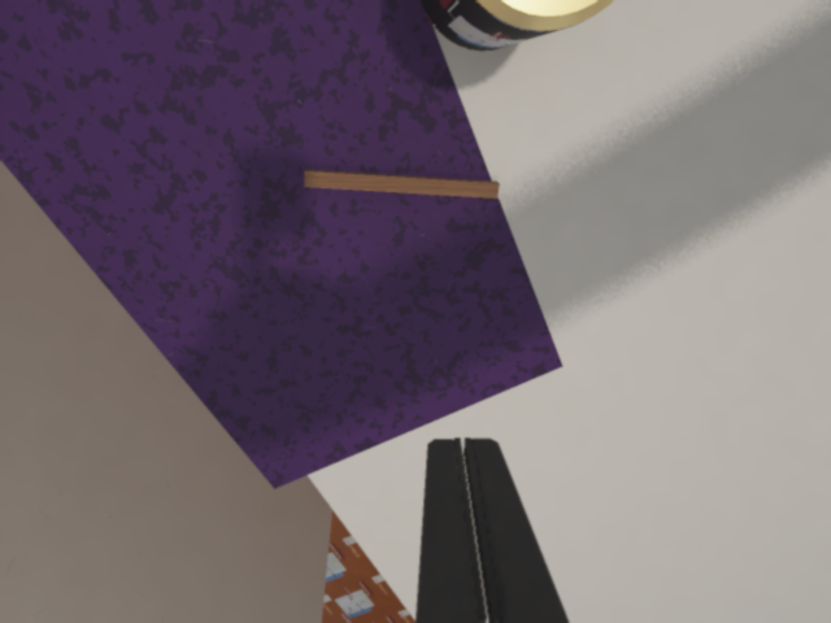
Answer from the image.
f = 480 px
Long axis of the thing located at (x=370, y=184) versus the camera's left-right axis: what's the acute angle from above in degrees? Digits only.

4

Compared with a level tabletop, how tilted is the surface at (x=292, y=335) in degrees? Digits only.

0

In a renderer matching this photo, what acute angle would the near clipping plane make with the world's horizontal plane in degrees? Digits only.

26

